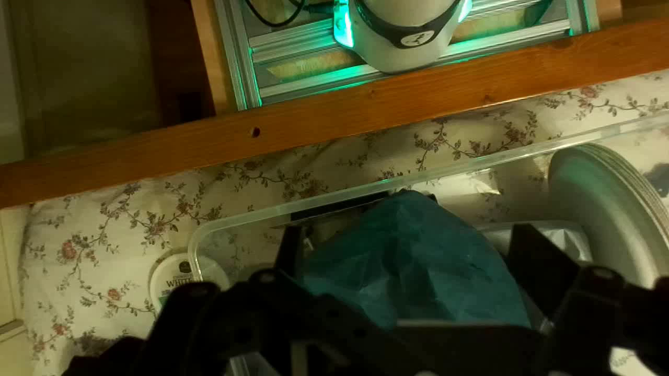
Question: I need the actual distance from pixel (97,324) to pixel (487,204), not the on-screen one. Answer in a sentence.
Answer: The distance of pixel (97,324) from pixel (487,204) is about 729 mm.

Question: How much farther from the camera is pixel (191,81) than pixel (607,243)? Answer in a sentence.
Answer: The front-to-back separation from pixel (607,243) back to pixel (191,81) is 1095 mm.

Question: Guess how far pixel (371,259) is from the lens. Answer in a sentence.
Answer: The distance between the lens and pixel (371,259) is 282 mm.

